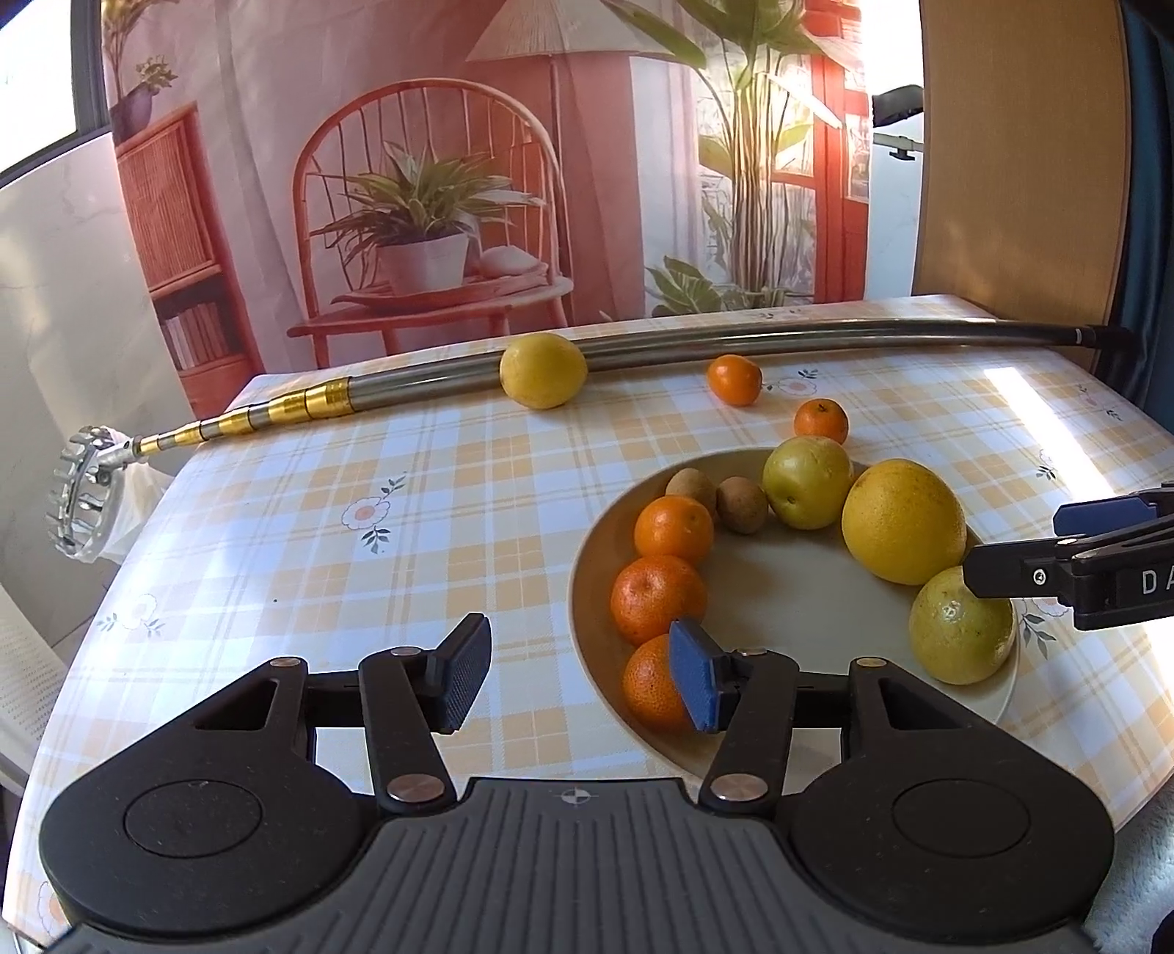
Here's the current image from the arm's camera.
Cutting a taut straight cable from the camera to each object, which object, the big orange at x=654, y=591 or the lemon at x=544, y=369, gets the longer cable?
The lemon.

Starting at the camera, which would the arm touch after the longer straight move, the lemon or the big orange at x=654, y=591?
The lemon.

